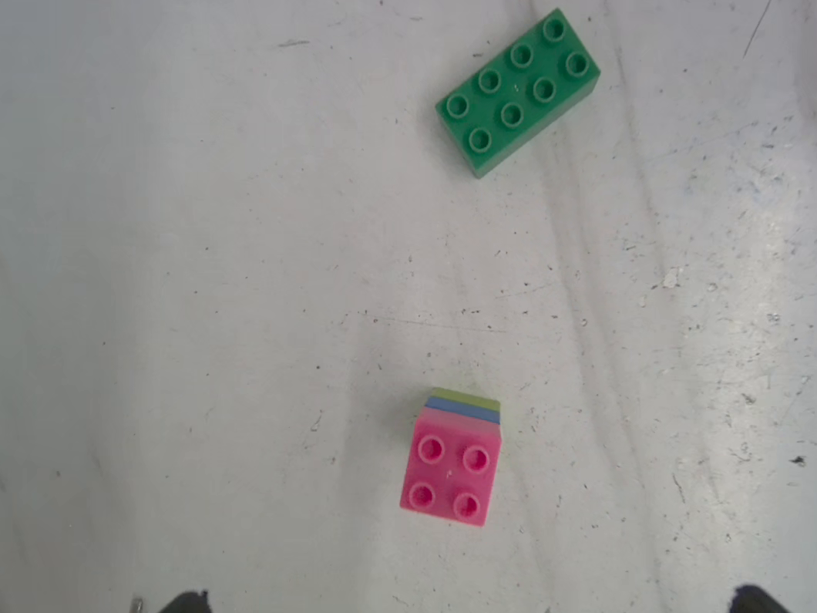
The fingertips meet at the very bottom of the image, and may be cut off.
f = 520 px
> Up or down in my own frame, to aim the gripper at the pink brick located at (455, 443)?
Down.
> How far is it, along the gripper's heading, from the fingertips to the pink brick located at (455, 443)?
0.078 m.
